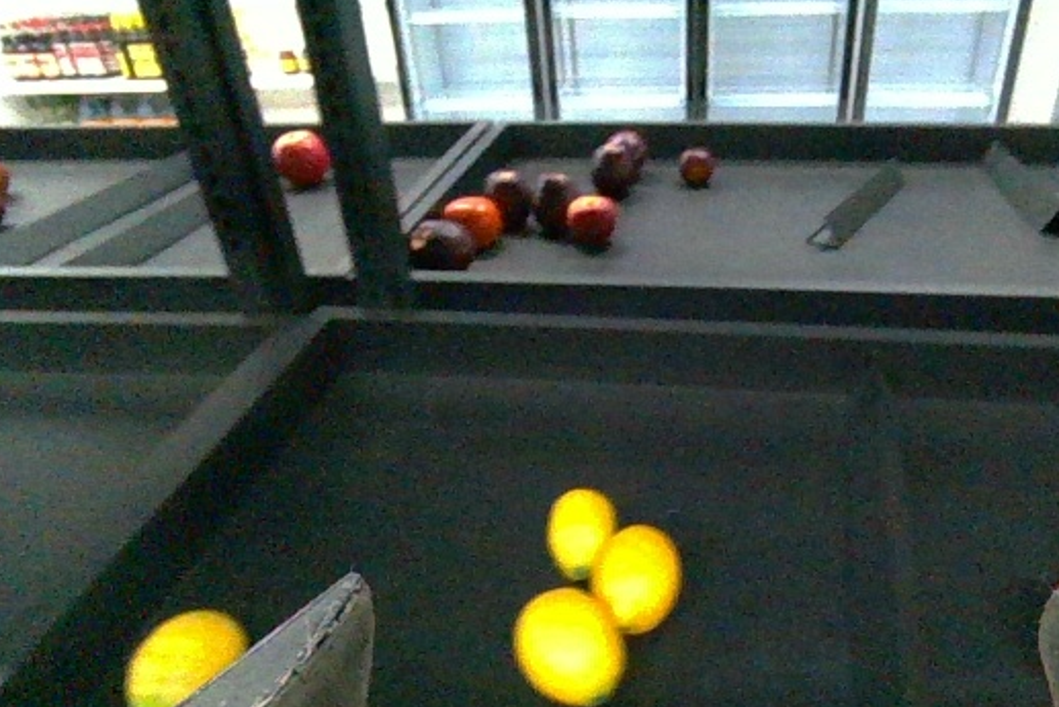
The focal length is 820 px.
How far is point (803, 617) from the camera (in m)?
0.63
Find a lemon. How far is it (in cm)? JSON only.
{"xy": [195, 644], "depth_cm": 54.7}
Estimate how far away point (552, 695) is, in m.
0.55
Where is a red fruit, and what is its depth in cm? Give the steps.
Position in the image: (590, 214)
Edge pixels: (592, 195), (592, 246)
Size in pixels = 246 - 195 = 51 px
Physical size ≈ 7.7 cm
Distance = focal length * physical size / size in pixels = 820 * 7.7 / 51 = 123.8 cm
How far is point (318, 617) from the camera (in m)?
0.09
